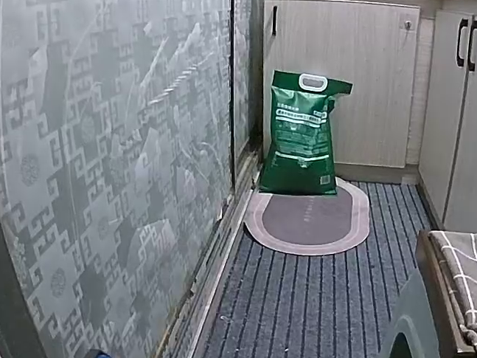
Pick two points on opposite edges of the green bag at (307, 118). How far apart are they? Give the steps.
Real size ≈ 42.0 cm
Endpoints: (297, 193), (313, 75)
Size in pixels = √((313 - 297)² + (193 - 75)²) = 119 px
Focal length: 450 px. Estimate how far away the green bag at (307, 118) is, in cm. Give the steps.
Depth = focal length · real size / size in pixels = 450 · 42.0 / 119 = 158.8 cm
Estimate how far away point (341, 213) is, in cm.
147.2
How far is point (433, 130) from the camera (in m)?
1.430
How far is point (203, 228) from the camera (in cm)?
97.0
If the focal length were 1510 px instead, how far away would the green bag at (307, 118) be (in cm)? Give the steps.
Depth = focal length · real size / size in pixels = 1510 · 42.0 / 119 = 532.9 cm
